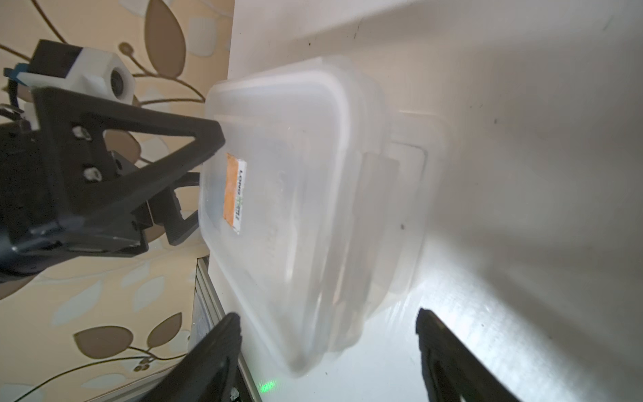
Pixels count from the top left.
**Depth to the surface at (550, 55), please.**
Depth: 3.5 inches.

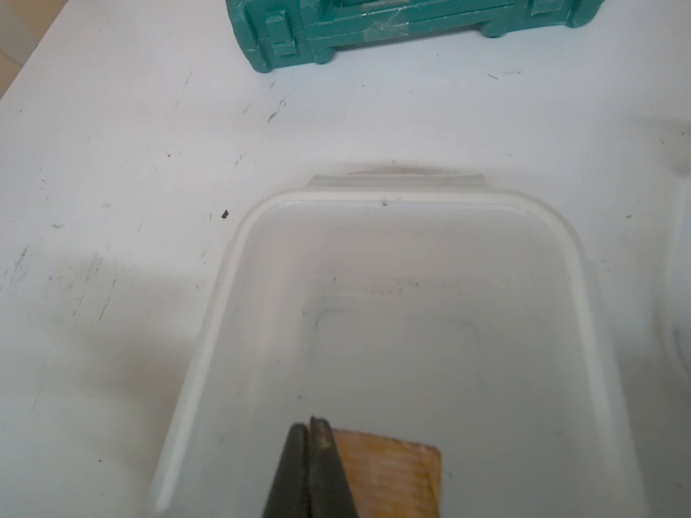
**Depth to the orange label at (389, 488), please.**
Depth: 3.6 inches.

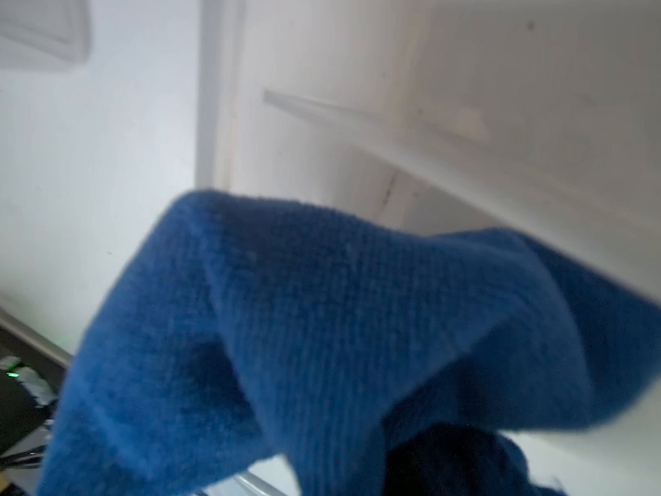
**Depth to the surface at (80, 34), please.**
Depth: 4.5 inches.

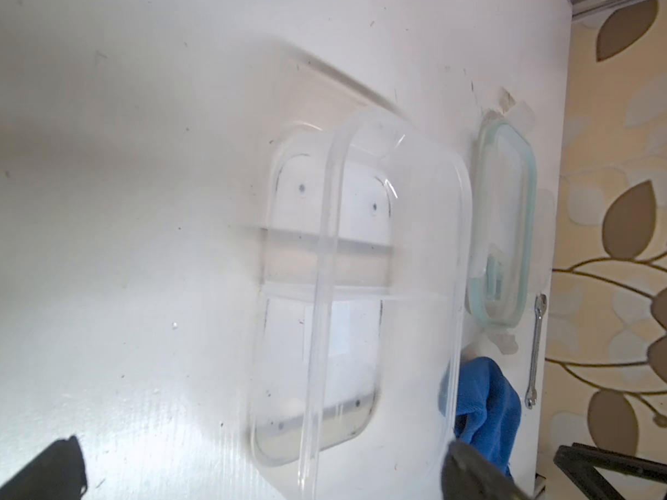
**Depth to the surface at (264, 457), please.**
Depth: 8.2 inches.

